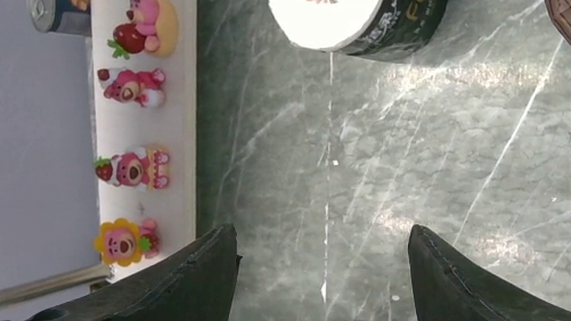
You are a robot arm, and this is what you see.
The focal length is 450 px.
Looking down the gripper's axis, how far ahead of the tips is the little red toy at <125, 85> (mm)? About 290 millimetres, forward only.
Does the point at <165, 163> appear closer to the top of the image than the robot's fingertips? Yes.
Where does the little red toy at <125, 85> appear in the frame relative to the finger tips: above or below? The little red toy at <125, 85> appears above the finger tips in the frame.
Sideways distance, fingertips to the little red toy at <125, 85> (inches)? For the little red toy at <125, 85>: 8.6 inches left.
